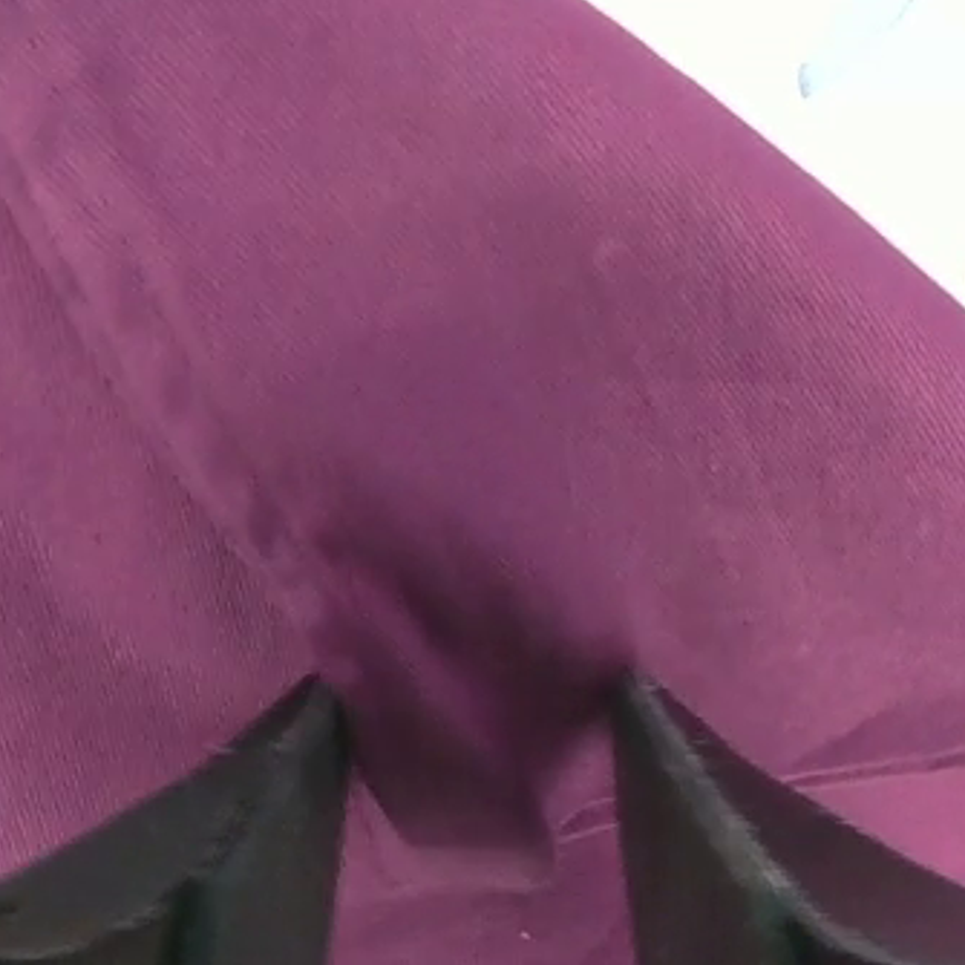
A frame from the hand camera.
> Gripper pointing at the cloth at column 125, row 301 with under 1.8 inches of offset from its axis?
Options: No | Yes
No
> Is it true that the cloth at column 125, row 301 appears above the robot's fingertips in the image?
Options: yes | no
yes
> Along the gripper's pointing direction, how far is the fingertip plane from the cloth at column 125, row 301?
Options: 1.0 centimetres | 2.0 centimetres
2.0 centimetres
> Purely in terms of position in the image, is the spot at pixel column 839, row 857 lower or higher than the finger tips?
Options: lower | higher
lower
